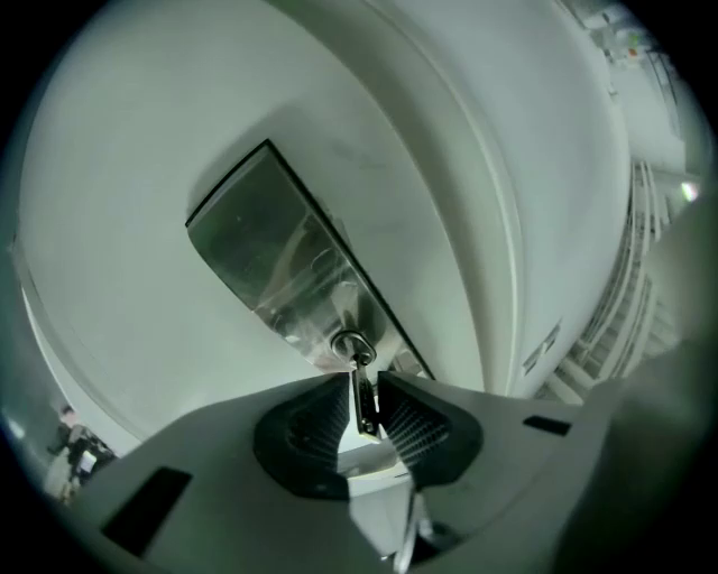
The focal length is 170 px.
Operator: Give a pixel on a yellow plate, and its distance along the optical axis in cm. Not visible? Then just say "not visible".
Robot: not visible
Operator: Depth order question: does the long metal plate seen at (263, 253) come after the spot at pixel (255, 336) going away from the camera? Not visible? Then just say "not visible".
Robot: no
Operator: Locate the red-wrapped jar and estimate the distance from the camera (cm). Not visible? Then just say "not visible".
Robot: not visible
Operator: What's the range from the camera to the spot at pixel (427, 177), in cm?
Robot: 10.6 centimetres
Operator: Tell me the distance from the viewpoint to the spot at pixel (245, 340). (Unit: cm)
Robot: 11.1 centimetres
